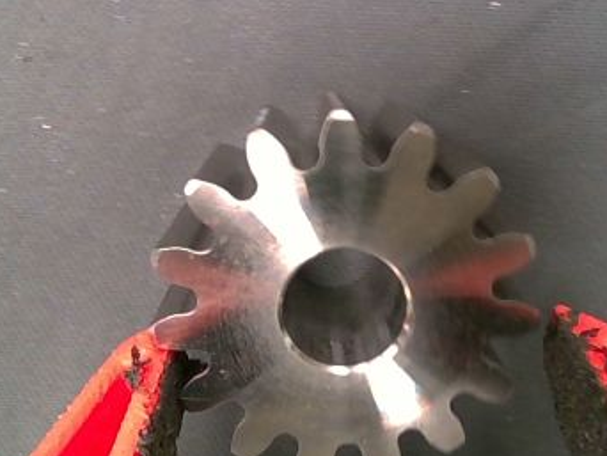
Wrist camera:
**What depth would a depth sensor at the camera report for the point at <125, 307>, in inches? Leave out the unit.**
4.8

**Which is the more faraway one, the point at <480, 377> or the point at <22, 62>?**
point at <22, 62>

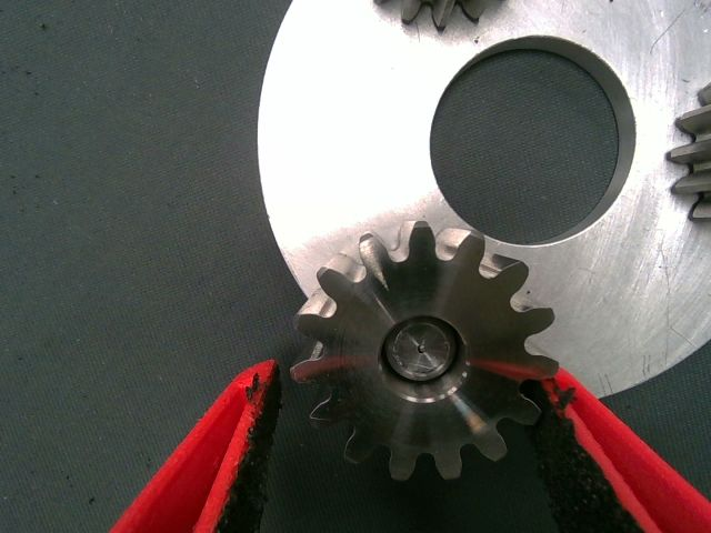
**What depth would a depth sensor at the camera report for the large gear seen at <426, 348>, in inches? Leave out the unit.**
3.2

